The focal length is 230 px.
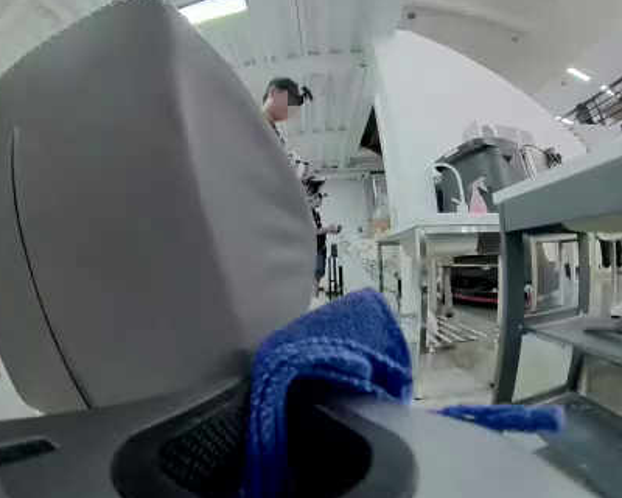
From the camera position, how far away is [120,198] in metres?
0.12

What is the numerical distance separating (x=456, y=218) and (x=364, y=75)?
2363mm

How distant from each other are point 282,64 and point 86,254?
3.05m

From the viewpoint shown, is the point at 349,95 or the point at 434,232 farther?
the point at 349,95

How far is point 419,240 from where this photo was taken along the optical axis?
97.9cm

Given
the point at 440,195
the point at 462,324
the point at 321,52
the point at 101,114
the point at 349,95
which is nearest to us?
the point at 101,114

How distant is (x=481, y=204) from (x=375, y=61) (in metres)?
1.77

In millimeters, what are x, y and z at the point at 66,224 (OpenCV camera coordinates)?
(-165, -19, 110)

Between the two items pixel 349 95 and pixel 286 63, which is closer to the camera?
pixel 286 63

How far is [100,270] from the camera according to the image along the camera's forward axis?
115 millimetres

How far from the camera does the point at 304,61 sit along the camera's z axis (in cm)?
230.8

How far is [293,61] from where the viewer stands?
2.31 metres

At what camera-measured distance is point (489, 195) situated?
4.326ft

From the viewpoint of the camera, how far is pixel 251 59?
2.23m

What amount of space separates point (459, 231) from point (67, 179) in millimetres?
1175

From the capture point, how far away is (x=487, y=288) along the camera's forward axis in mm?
1308

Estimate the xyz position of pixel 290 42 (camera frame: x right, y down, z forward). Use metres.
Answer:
(-0.154, -2.204, 2.079)
